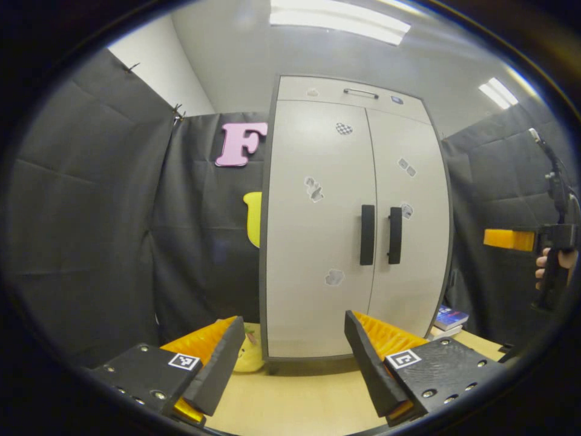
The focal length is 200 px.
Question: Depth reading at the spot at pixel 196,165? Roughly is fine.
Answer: 39 in

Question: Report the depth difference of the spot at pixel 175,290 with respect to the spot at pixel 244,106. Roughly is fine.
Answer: -59 in

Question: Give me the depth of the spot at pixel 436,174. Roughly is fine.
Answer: 17 in

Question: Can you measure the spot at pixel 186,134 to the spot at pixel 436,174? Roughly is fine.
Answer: 51 in

